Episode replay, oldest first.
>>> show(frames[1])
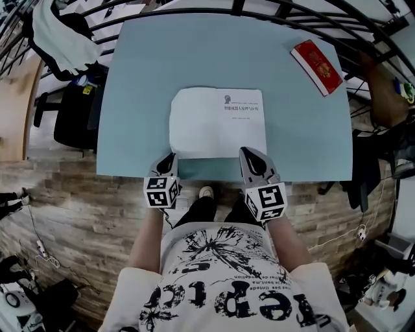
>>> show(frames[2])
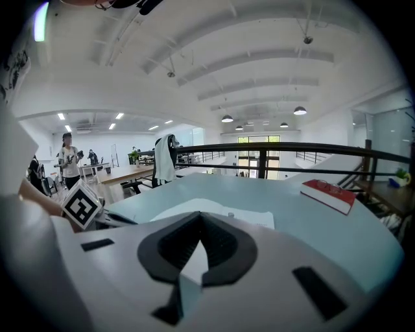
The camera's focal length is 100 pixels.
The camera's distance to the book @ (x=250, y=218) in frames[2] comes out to 1 ft.
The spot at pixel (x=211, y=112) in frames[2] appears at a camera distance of 17 ft.
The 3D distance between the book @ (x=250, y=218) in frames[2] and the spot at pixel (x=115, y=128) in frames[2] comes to 22 ft.
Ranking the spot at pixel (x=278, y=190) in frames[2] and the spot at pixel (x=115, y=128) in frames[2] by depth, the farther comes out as the spot at pixel (x=115, y=128) in frames[2].
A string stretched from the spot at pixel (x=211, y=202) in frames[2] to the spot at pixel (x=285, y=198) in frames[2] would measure 1 ft.
